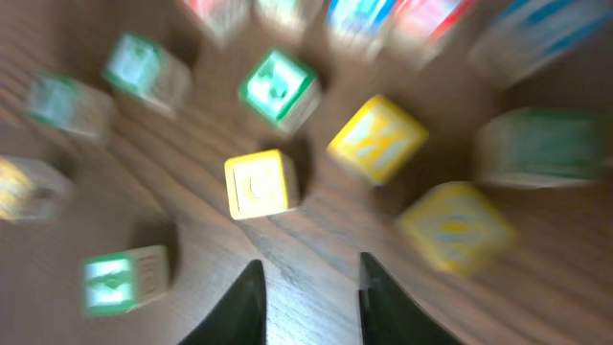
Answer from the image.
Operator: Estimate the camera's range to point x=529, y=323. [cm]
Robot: roughly 15.0 centimetres
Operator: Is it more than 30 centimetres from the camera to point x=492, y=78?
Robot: no
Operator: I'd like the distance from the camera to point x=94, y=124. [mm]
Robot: roughly 205 millimetres
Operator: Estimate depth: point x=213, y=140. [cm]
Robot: roughly 19.6 centimetres
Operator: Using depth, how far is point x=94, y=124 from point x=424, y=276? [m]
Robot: roughly 0.225 metres
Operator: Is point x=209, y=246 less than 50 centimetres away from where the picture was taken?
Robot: yes
